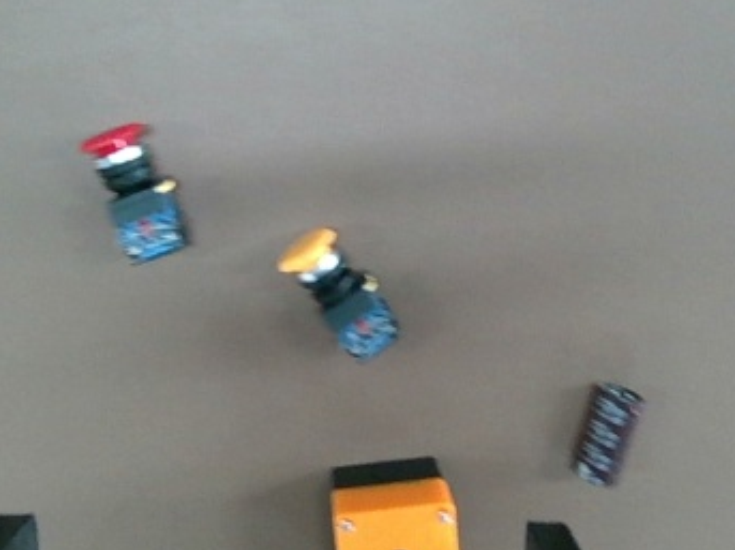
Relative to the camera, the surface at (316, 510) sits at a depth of 564 mm.
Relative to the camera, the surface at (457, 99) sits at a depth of 500 mm.
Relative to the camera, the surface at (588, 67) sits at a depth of 502 mm.
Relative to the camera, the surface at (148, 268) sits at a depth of 513 mm.
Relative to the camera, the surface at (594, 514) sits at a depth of 581 mm.
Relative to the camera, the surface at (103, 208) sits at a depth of 501 mm.
